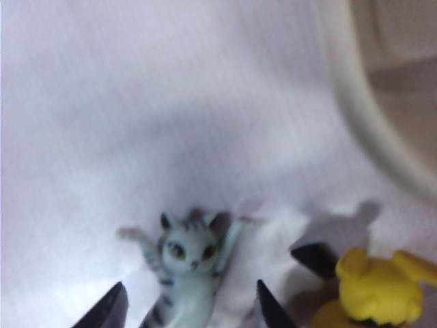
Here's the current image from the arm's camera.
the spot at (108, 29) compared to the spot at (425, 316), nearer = The spot at (108, 29)
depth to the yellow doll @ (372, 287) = 3.6in
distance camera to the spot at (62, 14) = 3.7in
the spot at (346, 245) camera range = 4.4in
